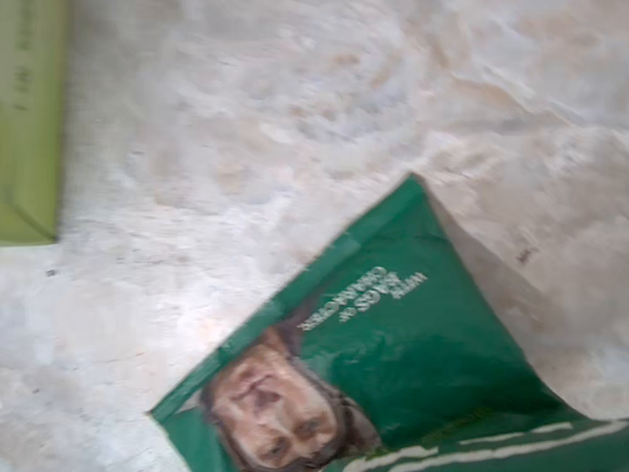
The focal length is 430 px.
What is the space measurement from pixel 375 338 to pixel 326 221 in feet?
0.211

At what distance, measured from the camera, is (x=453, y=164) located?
8.31 inches

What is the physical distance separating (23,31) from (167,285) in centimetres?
14.0

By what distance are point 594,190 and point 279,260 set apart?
163 millimetres

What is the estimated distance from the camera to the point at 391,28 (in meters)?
0.219

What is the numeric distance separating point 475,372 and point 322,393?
0.084 m

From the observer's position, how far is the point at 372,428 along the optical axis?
226 mm

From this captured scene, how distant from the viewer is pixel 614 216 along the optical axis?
0.187m

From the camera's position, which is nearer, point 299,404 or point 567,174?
point 567,174

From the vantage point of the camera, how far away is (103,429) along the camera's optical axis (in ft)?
0.934

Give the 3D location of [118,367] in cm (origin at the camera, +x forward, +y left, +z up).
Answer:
(27.9, 12.1, -7.8)

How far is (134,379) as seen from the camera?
0.276 metres

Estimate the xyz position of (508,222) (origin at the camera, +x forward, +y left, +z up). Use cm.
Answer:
(20.3, -9.7, 0.5)

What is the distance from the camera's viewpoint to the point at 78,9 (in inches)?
10.89

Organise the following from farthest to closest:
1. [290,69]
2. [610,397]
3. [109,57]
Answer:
1. [109,57]
2. [290,69]
3. [610,397]

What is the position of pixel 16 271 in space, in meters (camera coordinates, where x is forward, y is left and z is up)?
(0.301, 0.190, -0.024)

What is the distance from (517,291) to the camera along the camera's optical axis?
0.202 m

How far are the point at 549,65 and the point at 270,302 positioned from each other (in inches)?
7.06

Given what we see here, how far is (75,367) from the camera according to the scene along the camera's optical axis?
28.9 centimetres

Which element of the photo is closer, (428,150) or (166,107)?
(428,150)

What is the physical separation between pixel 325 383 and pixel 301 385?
0.014 meters

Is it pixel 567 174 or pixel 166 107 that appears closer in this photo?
pixel 567 174

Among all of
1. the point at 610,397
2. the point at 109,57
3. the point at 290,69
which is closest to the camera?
the point at 610,397
